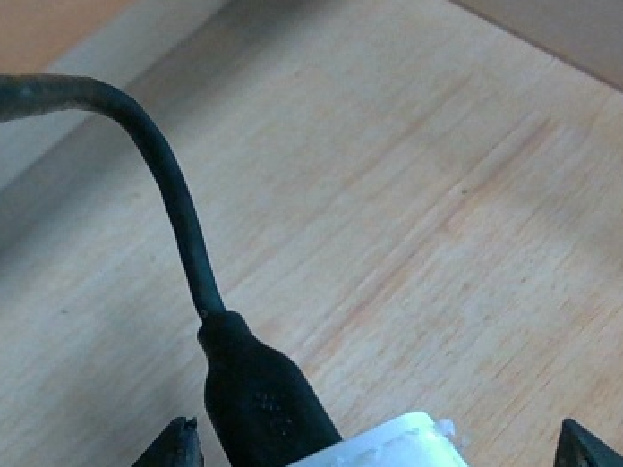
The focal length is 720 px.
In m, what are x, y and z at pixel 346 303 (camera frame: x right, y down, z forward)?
(0.012, 0.025, 0.249)

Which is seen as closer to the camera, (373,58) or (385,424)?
(385,424)

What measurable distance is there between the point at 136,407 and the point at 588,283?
6.23 inches

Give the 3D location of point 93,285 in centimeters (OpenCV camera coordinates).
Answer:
(-8.0, 1.9, 26.2)

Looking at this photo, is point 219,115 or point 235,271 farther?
point 219,115

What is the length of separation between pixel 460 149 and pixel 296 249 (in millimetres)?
77

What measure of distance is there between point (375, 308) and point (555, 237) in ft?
0.228

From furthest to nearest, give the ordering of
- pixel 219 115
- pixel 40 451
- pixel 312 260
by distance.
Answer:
pixel 219 115 > pixel 312 260 > pixel 40 451

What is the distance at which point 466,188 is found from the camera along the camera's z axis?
272 mm

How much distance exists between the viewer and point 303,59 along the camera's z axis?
0.314 meters

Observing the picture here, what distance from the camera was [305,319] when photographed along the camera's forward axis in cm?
24.5

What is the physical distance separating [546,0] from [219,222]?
151 mm

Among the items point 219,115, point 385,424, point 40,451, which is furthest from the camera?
point 219,115

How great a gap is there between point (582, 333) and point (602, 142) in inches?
3.23

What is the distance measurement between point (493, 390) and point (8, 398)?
162 millimetres

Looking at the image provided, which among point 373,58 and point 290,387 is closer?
point 290,387

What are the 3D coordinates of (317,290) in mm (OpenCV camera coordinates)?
(2, 21, 252)

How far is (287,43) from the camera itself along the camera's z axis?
0.320m

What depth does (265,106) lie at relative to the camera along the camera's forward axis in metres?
0.302

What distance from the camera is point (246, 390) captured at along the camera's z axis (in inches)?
4.09

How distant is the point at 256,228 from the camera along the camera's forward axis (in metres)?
0.268

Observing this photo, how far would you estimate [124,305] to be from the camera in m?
0.256

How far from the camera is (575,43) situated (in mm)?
287
